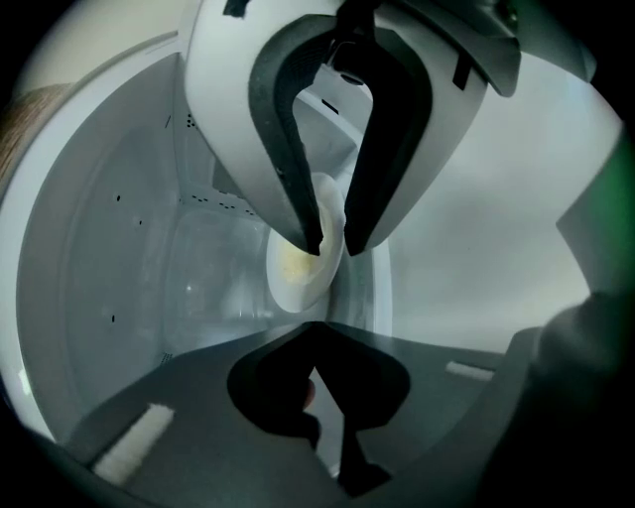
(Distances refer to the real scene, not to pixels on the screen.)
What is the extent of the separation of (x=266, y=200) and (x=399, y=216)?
68 mm

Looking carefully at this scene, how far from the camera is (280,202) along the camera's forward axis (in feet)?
0.207

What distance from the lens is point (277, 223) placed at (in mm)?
76

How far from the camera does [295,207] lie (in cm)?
6.6

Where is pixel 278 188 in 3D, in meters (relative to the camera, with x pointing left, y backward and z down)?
(0.016, -0.057, -0.027)

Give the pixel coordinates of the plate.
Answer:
(297, 274)

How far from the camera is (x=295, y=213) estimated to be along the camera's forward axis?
68mm

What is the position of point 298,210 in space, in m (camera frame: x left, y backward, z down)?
(0.009, -0.068, -0.020)

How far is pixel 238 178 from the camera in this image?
0.054m

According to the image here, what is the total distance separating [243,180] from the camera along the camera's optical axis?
54 mm

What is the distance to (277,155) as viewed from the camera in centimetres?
4.9

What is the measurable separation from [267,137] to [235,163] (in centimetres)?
1.6

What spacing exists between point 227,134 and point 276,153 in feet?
0.063

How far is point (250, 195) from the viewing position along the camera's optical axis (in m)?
0.061
